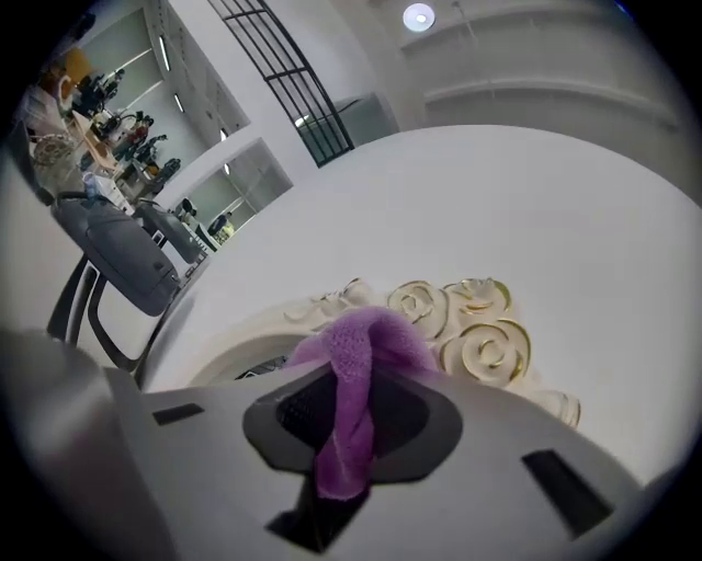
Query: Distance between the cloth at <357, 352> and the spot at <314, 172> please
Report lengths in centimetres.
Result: 262.5cm
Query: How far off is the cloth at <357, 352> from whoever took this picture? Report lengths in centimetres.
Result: 8.1cm
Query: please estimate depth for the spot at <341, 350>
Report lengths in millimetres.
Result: 81mm
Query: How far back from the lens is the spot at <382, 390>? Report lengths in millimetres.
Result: 76mm
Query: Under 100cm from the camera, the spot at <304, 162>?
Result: no
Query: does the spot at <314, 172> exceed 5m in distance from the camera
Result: no
